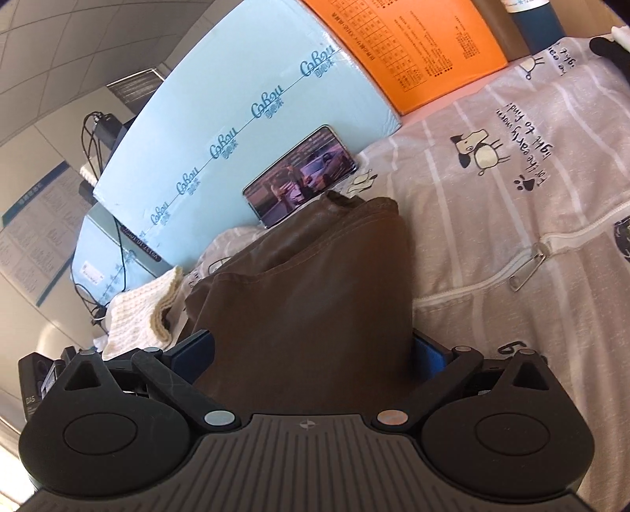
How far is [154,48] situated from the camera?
272.7 cm

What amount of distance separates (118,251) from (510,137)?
67.4 cm

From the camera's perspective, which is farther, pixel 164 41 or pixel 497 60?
pixel 164 41

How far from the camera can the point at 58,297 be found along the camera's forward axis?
1.64 meters

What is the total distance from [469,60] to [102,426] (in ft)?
1.56

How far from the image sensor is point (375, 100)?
0.34 meters

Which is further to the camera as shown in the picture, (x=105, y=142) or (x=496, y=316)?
(x=105, y=142)

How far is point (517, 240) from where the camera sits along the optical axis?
0.12 meters

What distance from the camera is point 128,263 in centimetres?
56.5

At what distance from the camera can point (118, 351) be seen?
462 mm

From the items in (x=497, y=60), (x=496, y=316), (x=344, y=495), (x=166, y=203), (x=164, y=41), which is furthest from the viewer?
(x=164, y=41)

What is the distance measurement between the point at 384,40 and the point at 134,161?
41.8 cm

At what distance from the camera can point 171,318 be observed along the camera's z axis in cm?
43.5

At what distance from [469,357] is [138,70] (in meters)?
4.50

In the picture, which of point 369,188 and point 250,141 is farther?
point 250,141

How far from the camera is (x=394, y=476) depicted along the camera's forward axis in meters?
0.04

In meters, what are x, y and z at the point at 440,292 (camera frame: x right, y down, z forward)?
(0.072, 0.016, 0.143)

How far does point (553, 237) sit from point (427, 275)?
7.6 centimetres

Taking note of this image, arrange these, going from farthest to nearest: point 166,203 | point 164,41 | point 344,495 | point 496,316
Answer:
1. point 164,41
2. point 166,203
3. point 496,316
4. point 344,495

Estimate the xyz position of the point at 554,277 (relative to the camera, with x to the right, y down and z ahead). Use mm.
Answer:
(107, 6, 93)

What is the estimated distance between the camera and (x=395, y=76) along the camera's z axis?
34.7 cm

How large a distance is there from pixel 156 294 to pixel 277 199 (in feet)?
0.90

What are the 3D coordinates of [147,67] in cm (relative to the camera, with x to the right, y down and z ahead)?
(-223.7, -277.5, 307.6)
